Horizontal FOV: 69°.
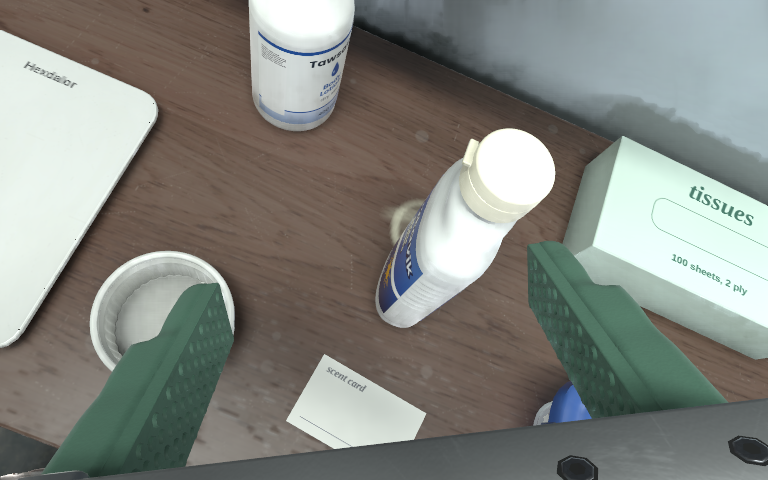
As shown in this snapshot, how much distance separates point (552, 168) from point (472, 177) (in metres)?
0.04

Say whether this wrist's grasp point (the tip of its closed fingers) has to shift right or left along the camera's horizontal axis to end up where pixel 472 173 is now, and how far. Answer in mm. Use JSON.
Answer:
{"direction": "right", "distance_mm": 43}

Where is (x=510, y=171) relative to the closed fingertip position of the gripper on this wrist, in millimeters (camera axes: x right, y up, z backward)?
(60, 47, -92)

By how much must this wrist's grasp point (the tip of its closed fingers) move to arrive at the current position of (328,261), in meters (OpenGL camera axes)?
(-0.043, -0.002, -0.286)

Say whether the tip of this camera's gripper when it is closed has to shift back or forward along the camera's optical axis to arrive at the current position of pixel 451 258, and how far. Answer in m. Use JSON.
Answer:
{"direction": "forward", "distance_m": 0.133}

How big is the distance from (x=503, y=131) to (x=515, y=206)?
3.7 centimetres

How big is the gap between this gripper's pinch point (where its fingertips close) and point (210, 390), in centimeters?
5.2

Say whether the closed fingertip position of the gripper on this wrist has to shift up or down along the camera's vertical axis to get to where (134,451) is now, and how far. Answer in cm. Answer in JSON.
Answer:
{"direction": "down", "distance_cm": 2.3}

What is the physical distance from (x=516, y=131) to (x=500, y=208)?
1.50 inches

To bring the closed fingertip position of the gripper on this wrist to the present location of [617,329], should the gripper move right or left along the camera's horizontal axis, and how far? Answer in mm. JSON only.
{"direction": "right", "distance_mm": 50}

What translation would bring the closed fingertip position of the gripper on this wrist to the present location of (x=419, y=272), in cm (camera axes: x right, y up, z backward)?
(2.3, -0.3, -15.7)

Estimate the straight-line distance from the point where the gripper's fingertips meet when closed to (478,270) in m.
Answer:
0.15

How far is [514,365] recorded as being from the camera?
1.482ft

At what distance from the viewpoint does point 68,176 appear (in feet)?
1.35

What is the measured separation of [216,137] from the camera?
0.46m

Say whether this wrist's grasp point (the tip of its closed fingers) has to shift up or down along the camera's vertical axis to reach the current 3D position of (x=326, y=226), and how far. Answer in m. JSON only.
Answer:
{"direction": "up", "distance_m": 0.027}

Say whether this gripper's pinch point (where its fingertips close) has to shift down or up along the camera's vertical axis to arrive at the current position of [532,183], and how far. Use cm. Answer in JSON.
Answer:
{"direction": "up", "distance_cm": 4.1}

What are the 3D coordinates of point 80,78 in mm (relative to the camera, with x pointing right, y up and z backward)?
(-238, 127, -438)

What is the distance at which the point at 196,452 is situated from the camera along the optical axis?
1.266 ft

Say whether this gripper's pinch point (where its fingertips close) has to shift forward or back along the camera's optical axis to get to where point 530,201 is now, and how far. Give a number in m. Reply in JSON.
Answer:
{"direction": "forward", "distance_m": 0.090}
